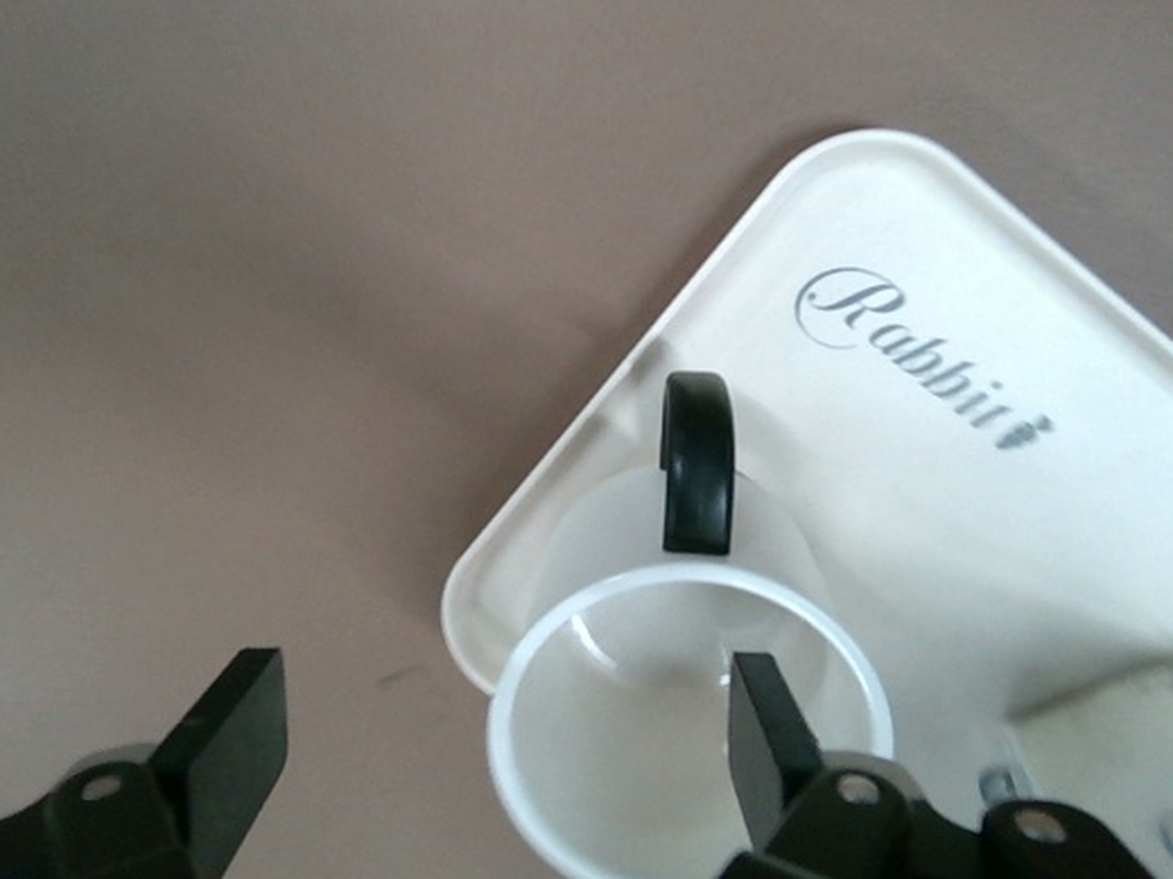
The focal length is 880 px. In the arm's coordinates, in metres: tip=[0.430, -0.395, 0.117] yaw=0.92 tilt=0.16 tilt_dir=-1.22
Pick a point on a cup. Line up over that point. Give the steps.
Cup: at (611, 697)
Where the gripper would land: (526, 626)
Error right in the picture: about 0.016 m
Error up in the picture: about -0.063 m
Picture right, in the arm's axes = (cos(yaw), sin(yaw)) = (cos(0.92), sin(0.92)) = (0.606, 0.796)
Picture up, in the arm's axes = (-sin(yaw), cos(yaw)) = (-0.796, 0.606)
Move = error right * picture right + error up * picture up = 0.016 * (0.606, 0.796) + (-0.063) * (-0.796, 0.606) = (0.060, -0.025) m
New position = tip + move = (0.430, -0.395) + (0.060, -0.025) = (0.490, -0.420) m
Length of the move = sqrt(0.060^2 + (-0.025)^2) = 0.065 m
Lined up before moving (within 0.02 m)? 0.065 >= 0.02, so no
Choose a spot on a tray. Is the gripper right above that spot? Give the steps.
Tray: at (1034, 498)
Where the gripper would land: (526, 626)
Error right in the picture: about 0.143 m
Error up in the picture: about 0.002 m
Picture right, in the arm's axes = (cos(yaw), sin(yaw)) = (cos(0.92), sin(0.92)) = (0.606, 0.796)
Picture up, in the arm's axes = (-sin(yaw), cos(yaw)) = (-0.796, 0.606)
Move = error right * picture right + error up * picture up = 0.143 * (0.606, 0.796) + 0.002 * (-0.796, 0.606) = (0.085, 0.115) m
New position = tip + move = (0.430, -0.395) + (0.085, 0.115) = (0.515, -0.280) m
Length of the move = sqrt(0.085^2 + 0.115^2) = 0.143 m
Lined up (within 0.02 m)? 0.143 >= 0.02, so no
